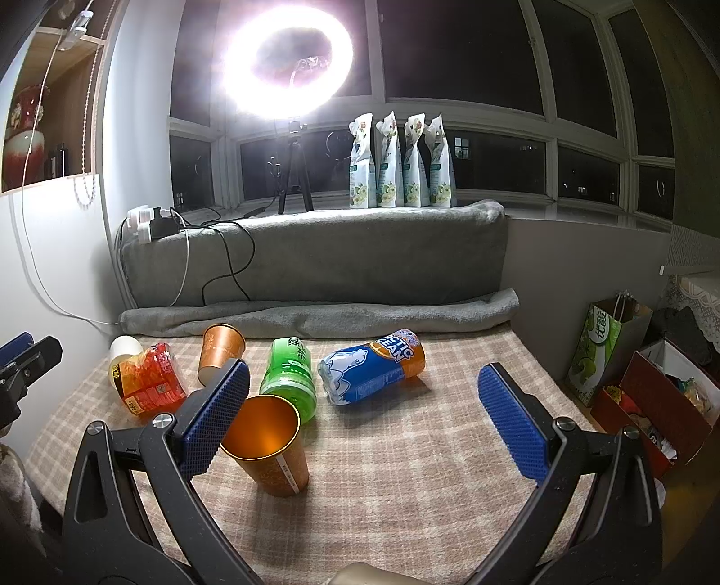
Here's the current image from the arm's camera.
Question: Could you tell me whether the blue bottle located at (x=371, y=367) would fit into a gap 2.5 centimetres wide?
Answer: no

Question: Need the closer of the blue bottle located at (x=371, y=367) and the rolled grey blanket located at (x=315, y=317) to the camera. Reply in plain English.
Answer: The blue bottle is the nearer one.

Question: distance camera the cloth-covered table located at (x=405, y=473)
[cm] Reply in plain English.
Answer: Around 22.1 centimetres.

